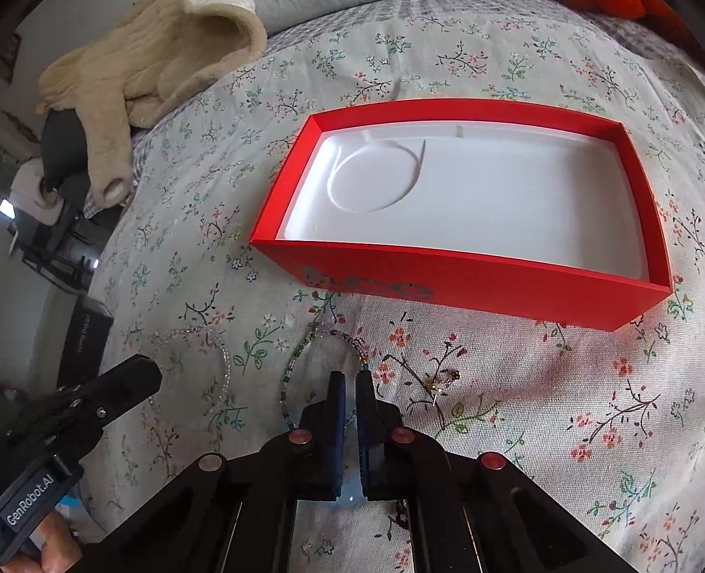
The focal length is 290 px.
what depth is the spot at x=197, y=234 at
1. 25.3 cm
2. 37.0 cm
1.
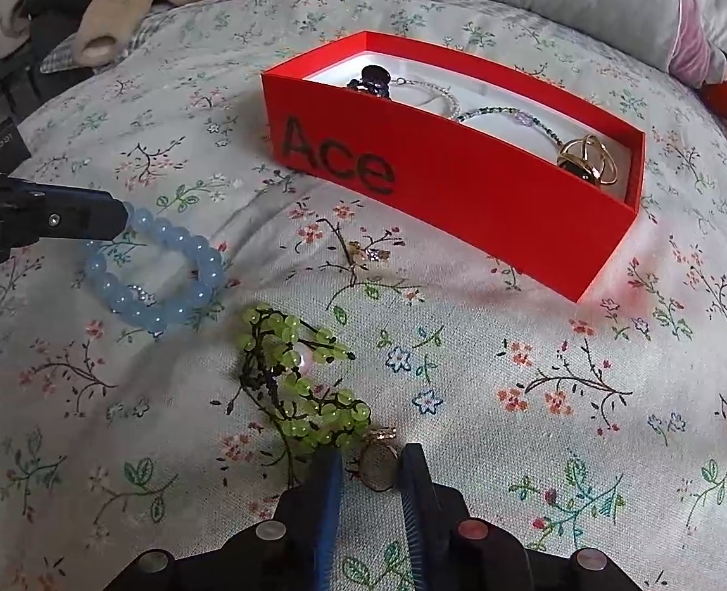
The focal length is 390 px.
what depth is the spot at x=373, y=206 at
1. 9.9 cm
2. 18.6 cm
2.
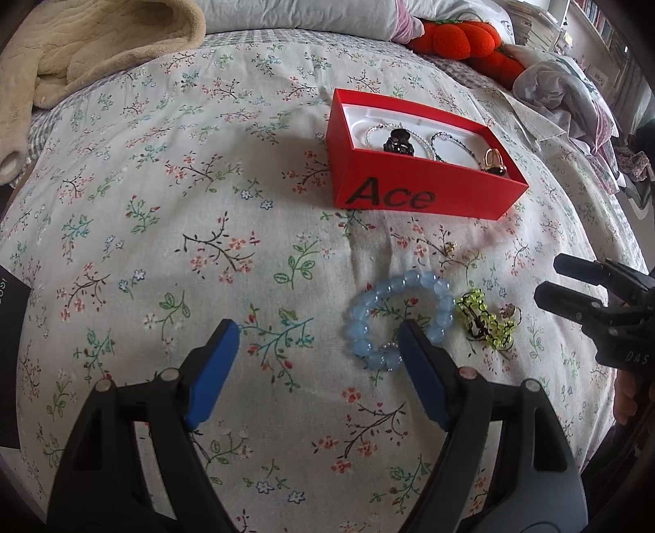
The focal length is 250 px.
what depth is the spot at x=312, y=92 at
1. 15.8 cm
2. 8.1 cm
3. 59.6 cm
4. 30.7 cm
4.
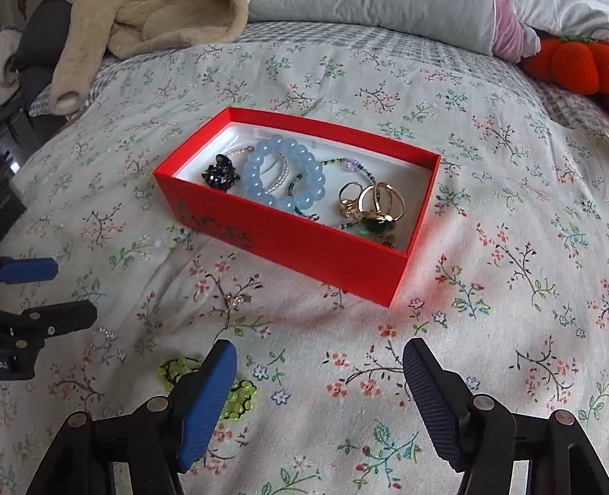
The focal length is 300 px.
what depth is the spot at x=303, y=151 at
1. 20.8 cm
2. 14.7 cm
1.
